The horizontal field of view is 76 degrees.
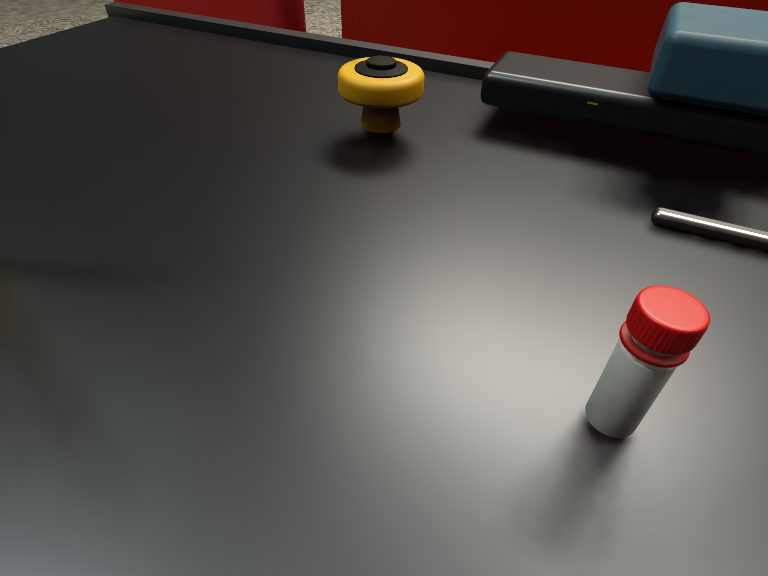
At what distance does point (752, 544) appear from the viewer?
13.3 centimetres

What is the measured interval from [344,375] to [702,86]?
9.40 inches

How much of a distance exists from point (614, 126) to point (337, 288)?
20.7 centimetres

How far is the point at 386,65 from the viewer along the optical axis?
0.282m

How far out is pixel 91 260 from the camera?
0.713ft

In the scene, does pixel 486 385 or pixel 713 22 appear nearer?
pixel 486 385

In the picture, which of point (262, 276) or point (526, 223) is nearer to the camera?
point (262, 276)

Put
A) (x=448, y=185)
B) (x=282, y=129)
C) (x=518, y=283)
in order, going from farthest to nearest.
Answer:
(x=282, y=129) > (x=448, y=185) > (x=518, y=283)

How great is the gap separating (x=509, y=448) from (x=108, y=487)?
0.119 meters

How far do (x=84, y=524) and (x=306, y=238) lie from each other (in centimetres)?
13.9

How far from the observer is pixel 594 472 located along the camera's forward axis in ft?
0.483

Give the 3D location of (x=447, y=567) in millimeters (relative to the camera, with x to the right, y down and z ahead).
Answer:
(16, 73, 127)

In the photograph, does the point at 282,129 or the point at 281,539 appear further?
the point at 282,129

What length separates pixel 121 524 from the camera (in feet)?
0.439

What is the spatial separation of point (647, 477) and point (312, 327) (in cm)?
12.2

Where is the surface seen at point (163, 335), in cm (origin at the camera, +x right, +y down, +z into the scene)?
(-8.3, 1.8, 18.5)

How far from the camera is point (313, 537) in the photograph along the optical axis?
0.132 metres

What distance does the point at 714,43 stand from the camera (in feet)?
0.793

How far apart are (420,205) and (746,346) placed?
0.152m

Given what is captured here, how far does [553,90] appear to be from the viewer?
298 millimetres

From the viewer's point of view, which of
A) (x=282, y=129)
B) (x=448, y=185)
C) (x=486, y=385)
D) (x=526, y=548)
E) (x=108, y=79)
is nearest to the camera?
(x=526, y=548)

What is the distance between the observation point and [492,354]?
181mm

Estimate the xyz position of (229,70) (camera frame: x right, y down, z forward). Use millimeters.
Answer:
(-126, -178, 400)
